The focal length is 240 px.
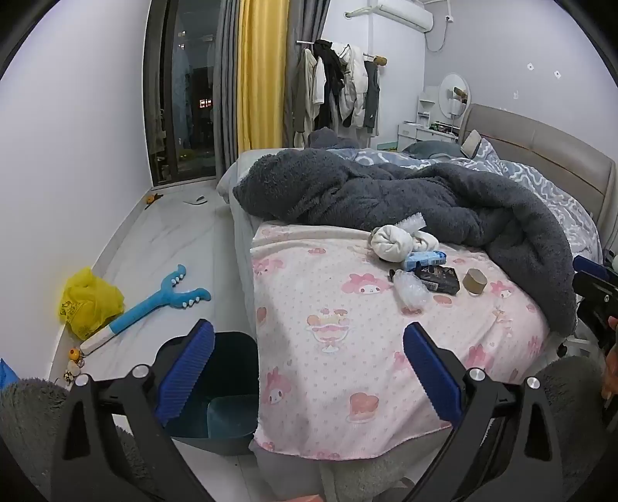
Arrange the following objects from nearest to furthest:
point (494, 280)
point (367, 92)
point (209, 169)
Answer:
point (494, 280)
point (367, 92)
point (209, 169)

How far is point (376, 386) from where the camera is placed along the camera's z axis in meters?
0.205

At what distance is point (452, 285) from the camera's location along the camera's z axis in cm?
30.9

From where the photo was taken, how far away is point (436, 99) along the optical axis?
191.3cm

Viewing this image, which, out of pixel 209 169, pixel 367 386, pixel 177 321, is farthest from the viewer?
pixel 209 169

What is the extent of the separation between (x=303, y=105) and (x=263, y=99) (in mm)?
371

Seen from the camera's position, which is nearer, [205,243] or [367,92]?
[205,243]

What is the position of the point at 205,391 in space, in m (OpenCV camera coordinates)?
(-0.281, 0.370, 0.534)

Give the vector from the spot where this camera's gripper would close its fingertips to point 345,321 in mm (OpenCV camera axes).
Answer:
(45, 42, 144)

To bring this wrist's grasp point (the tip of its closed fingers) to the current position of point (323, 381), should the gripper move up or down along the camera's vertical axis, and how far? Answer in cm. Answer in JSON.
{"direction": "down", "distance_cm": 9.3}

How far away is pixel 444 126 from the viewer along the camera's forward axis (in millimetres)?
1861

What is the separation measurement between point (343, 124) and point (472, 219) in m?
2.061

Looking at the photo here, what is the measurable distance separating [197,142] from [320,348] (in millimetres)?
2488

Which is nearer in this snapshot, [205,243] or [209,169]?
[205,243]

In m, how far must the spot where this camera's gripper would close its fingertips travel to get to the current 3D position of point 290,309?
0.175

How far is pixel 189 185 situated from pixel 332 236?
209.6cm

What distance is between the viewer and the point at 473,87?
1447 mm

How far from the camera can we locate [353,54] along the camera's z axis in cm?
153.8

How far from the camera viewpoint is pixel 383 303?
0.295 m

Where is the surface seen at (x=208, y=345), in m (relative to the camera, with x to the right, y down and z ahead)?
(-0.047, 0.042, 0.100)

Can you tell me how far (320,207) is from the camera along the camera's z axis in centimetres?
44.8

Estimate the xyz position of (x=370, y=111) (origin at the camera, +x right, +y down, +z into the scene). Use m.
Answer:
(0.578, -1.324, 1.827)

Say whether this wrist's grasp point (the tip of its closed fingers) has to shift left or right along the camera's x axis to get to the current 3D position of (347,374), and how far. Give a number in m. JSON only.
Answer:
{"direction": "right", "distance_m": 0.041}

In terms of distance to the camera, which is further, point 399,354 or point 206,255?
point 206,255

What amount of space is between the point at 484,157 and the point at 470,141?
0.195 meters

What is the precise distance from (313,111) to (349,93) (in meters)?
0.448

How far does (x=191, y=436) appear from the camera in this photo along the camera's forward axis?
0.392 metres
